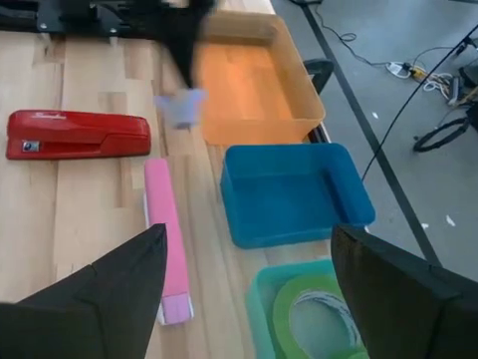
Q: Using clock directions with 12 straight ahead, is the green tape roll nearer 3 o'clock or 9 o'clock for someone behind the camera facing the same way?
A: 3 o'clock
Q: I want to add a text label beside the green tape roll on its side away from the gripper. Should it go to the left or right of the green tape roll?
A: Right
